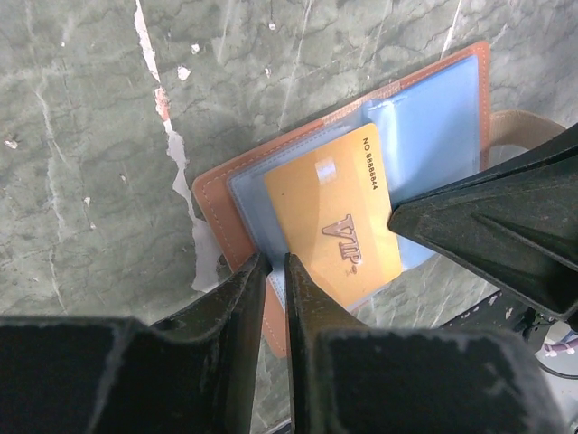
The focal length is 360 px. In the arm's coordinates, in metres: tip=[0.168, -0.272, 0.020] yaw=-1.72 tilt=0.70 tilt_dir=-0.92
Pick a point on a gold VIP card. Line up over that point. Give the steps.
Gold VIP card: at (330, 194)
Going straight down, the gripper lands at: (284, 258)
Gap right in the image ≈ 0.020 m
Gap up in the image ≈ 0.027 m
Image right, in the arm's axes = (cos(yaw), sin(yaw)) = (cos(-1.72), sin(-1.72)) = (-0.149, -0.989)
Image up, in the arm's axes = (-sin(yaw), cos(yaw)) = (0.989, -0.149)
Move = gap right · image right + gap up · image up = 0.020 · (-0.149, -0.989) + 0.027 · (0.989, -0.149) = (0.024, -0.024) m
Goal = tip + move = (0.168, -0.272) + (0.024, -0.024) = (0.192, -0.296) m
Distance to move = √(0.024² + (-0.024)²) = 0.034 m
Already lined up (within 0.02 m)? 0.034 ≥ 0.02, so no
